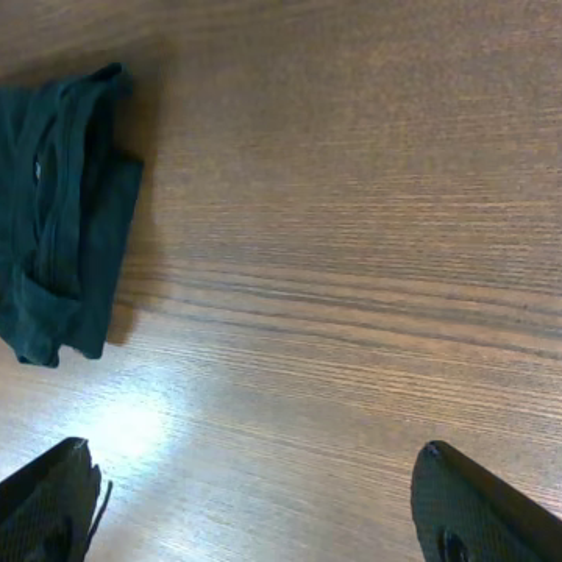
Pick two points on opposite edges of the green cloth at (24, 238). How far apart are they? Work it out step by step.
True span ≈ 17.6 cm
Endpoints: (4, 338), (58, 81)
Span in the image = √((58 − 4)² + (338 − 81)²) = 263 px
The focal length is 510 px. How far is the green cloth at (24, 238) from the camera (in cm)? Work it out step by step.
Distance = focal length × true span / span in the image = 510 × 17.6 / 263 = 34.1 cm
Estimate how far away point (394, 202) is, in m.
0.250
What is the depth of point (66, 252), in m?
0.322
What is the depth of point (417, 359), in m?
0.255
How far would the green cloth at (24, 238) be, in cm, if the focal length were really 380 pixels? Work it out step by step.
Distance = focal length × true span / span in the image = 380 × 17.6 / 263 = 25.4 cm
